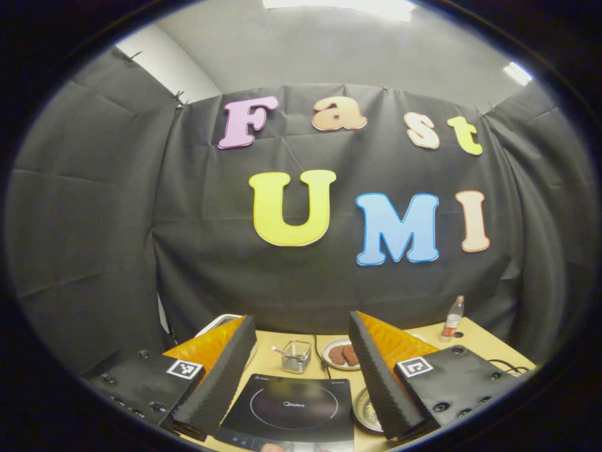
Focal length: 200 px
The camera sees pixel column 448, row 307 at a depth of 69cm.
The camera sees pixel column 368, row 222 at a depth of 75cm.
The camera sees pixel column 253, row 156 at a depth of 82cm.
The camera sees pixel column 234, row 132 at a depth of 84cm.
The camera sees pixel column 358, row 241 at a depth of 75cm.
